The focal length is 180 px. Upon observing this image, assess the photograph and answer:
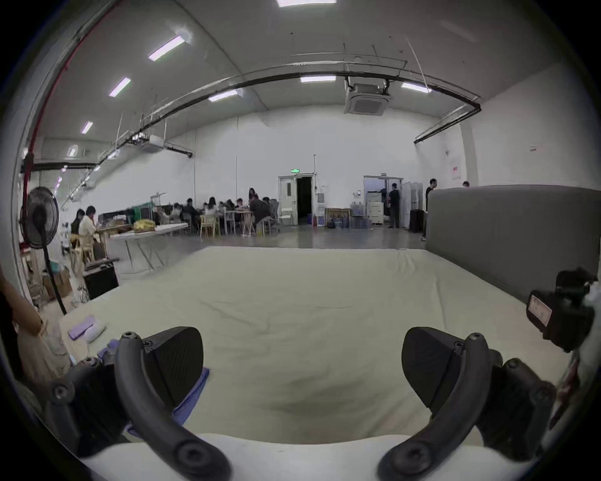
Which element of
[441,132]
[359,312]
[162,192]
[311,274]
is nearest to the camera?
[359,312]

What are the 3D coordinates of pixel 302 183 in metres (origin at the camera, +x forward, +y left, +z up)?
(7.213, -0.075, 2.423)

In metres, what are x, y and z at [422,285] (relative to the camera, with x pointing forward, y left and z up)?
(0.693, -0.569, -0.207)

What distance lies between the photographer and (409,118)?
18.801ft

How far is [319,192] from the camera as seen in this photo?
22.875 ft

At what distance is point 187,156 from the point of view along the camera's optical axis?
7314mm

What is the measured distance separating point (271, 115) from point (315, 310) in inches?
330.29

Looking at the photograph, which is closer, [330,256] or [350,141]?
[330,256]

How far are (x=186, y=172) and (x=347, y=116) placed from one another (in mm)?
8128

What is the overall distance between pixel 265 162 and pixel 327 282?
7.32 meters

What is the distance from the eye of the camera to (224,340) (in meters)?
0.42

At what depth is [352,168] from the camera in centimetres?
667.4

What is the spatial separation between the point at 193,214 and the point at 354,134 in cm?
685.3

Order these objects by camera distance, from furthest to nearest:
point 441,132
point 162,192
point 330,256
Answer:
point 162,192, point 441,132, point 330,256

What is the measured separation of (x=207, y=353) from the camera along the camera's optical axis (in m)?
0.36

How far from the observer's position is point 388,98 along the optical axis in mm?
2806

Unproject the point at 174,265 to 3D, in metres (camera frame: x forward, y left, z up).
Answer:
(1.017, 0.863, -0.168)

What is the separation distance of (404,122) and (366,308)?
8.75 meters

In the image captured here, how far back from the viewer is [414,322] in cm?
45.6

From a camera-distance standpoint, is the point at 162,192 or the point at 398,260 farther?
the point at 162,192

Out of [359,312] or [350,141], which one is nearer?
[359,312]

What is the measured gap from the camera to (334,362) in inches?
13.90

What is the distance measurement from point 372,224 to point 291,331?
727.8 cm
